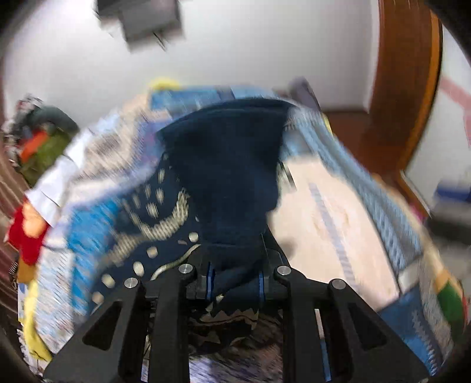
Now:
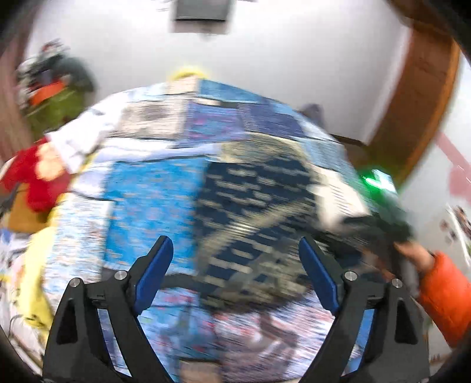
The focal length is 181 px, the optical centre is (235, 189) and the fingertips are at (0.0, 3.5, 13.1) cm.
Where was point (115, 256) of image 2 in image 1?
[81, 301]
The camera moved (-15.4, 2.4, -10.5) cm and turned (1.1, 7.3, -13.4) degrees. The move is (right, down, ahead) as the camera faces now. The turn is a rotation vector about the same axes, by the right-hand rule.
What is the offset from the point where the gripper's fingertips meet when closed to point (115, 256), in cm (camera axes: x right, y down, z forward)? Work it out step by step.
Match in image 1: (81, 301)
Lens distortion: too large to triangulate
Estimated depth: about 25.8 cm
Right of the camera: about -21.8 cm
Down from the camera: about 12.0 cm
Offset = (right, down, depth) - fingertips = (-21.8, 12.0, 25.8) - (0.0, 3.5, 13.1) = (-21.8, 8.5, 12.7) cm
Would the fingertips close on that exact spot? no
